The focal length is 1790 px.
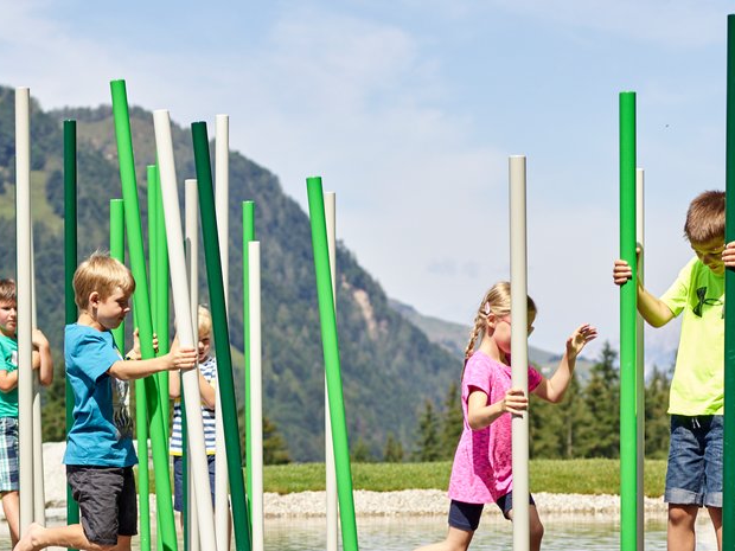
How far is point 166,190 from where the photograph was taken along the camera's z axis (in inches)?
255

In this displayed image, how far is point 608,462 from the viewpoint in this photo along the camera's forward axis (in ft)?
96.8

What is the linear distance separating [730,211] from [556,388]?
1703 millimetres

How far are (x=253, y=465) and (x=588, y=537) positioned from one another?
11.1m

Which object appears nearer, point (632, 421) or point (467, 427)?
point (632, 421)

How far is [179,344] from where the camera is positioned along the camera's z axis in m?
6.50

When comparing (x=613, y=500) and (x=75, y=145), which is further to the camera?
(x=613, y=500)

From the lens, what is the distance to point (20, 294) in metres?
7.17

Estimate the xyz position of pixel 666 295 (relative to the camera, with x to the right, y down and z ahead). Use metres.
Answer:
(1.20, 0.08, 7.20)

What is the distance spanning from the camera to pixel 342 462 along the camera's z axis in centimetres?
707

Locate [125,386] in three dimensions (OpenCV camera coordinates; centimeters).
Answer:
(-107, 49, 785)

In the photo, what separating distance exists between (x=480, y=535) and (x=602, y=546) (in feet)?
5.64

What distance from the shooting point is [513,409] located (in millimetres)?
6026

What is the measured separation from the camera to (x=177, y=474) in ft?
30.0

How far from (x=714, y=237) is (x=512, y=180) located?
132 cm

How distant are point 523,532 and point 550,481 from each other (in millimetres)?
20687

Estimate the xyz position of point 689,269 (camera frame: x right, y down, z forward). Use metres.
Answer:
(1.31, -0.02, 7.29)

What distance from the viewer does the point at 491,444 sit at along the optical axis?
7851mm

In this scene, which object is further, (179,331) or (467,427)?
(467,427)

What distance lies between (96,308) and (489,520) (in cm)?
1398

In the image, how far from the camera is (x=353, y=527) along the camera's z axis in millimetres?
6973

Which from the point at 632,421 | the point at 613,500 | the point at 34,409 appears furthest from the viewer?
the point at 613,500

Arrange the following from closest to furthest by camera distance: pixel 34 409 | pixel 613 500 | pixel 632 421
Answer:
pixel 632 421
pixel 34 409
pixel 613 500
